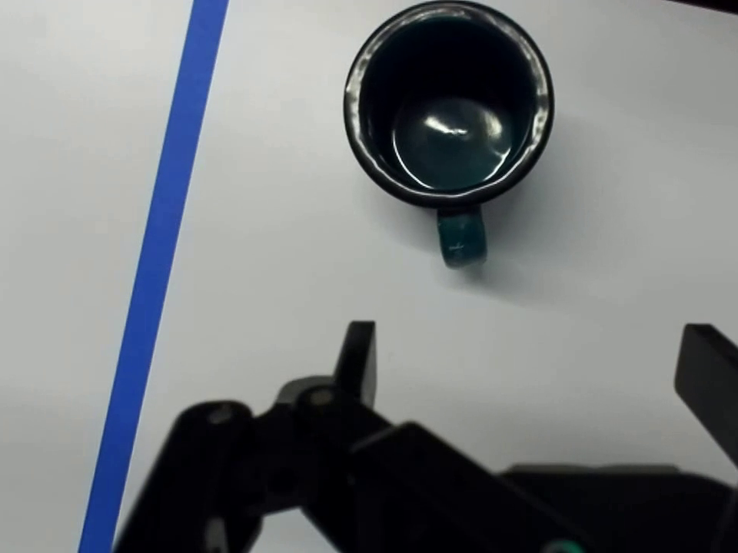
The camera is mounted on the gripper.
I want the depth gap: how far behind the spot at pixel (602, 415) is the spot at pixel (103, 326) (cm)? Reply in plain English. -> Compared with the spot at pixel (602, 415), the spot at pixel (103, 326) is farther from the lens by 5.9 centimeters.
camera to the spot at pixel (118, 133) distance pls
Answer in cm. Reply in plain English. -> The distance between the lens and the spot at pixel (118, 133) is 40.5 centimeters.
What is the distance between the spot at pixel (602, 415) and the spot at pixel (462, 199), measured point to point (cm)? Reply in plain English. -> The distance of the spot at pixel (602, 415) from the spot at pixel (462, 199) is about 18.8 centimeters.
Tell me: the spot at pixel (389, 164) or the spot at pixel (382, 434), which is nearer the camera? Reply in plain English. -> Between the spot at pixel (382, 434) and the spot at pixel (389, 164), the nearer to the camera turns out to be the spot at pixel (382, 434).
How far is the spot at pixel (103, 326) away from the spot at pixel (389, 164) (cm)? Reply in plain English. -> The vector from the spot at pixel (103, 326) to the spot at pixel (389, 164) has a length of 25.0 centimeters.
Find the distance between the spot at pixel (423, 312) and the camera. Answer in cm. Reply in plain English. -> The camera is separated from the spot at pixel (423, 312) by 37.4 centimeters.
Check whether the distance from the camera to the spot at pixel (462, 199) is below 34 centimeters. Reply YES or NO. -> YES
